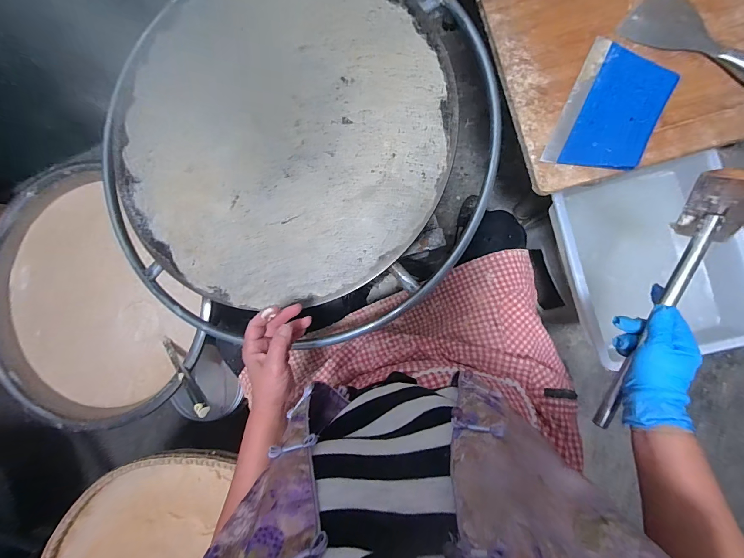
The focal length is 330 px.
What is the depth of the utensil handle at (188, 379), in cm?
72.9
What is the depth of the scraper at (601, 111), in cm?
48.0
